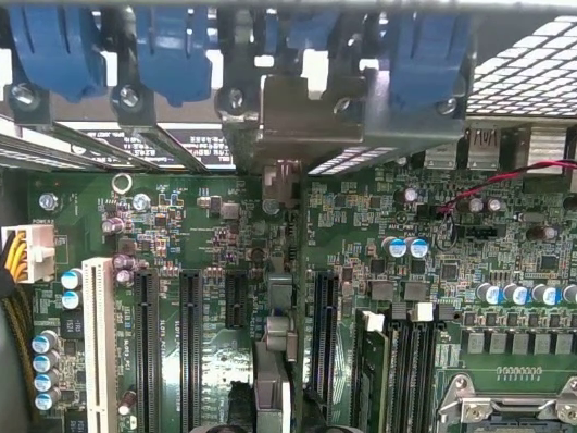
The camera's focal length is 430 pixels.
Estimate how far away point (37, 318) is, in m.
0.20
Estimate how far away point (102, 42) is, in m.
0.07
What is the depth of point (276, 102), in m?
0.08
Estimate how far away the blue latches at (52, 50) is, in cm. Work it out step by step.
Real size: about 1.2 cm
Opposite edges: (20, 59), (95, 40)
Apparent size = sqrt((95 - 20)^2 + (59 - 40)^2) = 77 px
Depth = focal length * real size / apparent size = 430 * 1.2 / 77 = 6.7 cm
